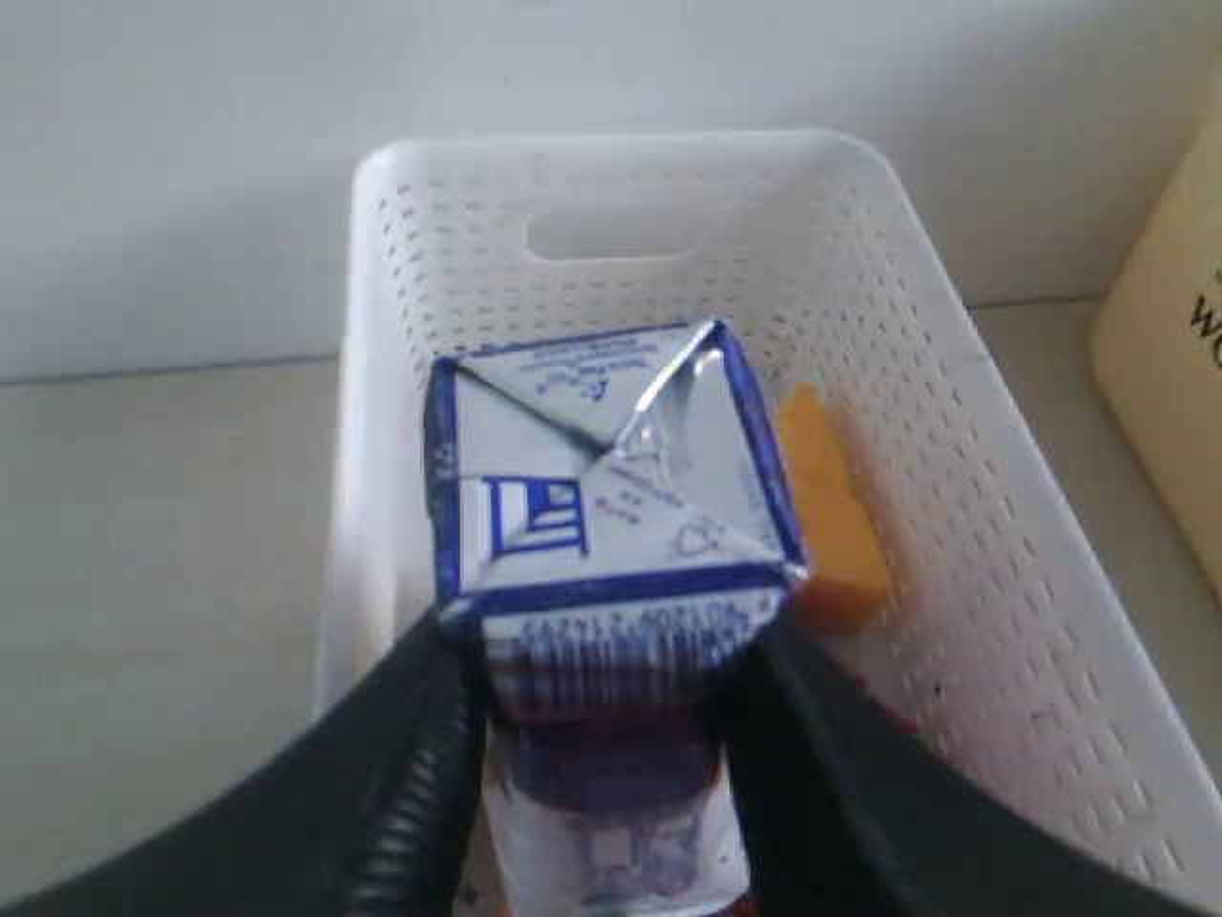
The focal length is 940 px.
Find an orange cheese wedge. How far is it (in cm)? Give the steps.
Position in the image: (831, 507)
Edge pixels: (825, 407), (849, 635)
Size in the image = √((849 − 825)² + (635 − 407)²) = 229 px
True size ≈ 6.6 cm
Distance from the camera = focal length × true size ÷ size in the image = 940 × 6.6 ÷ 229 = 27.1 cm
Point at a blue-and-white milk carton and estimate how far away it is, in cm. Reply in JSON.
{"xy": [606, 478], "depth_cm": 10.0}
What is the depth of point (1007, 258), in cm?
34.4
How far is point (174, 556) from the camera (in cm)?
27.3
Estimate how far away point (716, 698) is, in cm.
10.4
